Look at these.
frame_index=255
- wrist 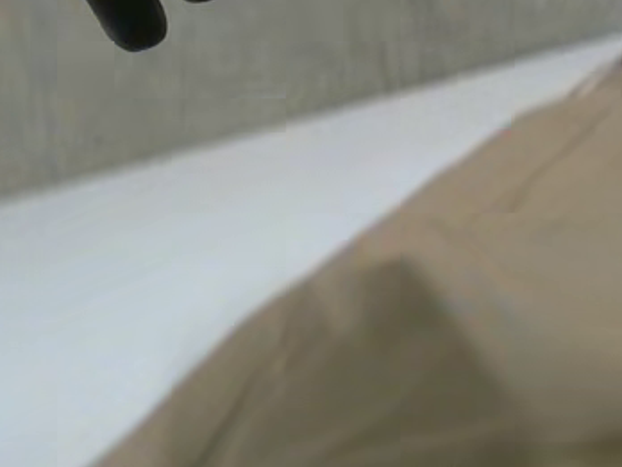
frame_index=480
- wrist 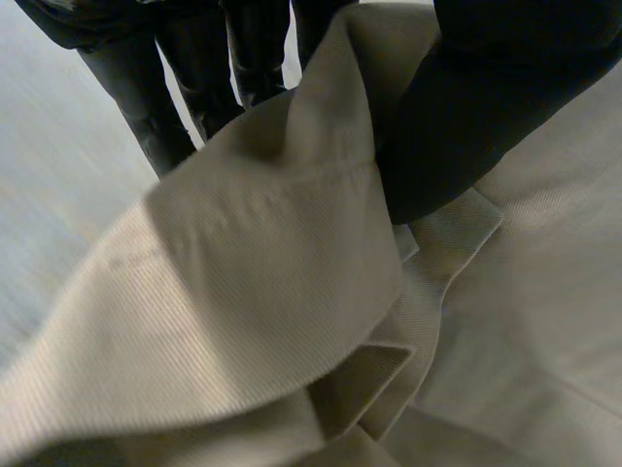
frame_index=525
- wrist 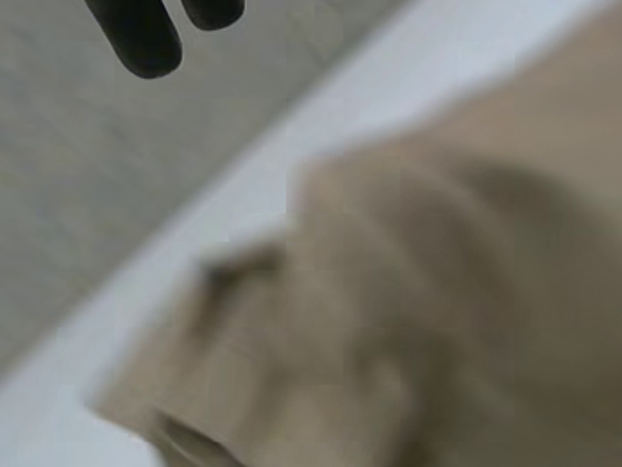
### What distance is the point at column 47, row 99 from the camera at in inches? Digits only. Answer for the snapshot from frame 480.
23.7

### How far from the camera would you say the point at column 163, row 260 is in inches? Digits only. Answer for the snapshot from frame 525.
26.4

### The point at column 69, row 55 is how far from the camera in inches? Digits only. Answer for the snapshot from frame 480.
24.1

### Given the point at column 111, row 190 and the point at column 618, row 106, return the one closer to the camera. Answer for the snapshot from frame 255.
point at column 618, row 106

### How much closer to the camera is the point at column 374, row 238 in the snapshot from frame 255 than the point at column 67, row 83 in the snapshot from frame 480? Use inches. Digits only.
10.7

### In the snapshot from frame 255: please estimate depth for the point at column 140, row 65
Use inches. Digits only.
24.8

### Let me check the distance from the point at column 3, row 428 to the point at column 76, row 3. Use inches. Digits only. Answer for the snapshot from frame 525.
14.7

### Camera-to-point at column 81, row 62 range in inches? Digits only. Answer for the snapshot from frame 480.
24.3

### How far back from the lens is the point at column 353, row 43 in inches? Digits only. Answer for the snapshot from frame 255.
25.4

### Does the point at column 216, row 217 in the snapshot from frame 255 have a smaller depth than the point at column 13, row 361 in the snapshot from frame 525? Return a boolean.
true

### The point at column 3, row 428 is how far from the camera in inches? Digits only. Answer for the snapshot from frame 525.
25.1

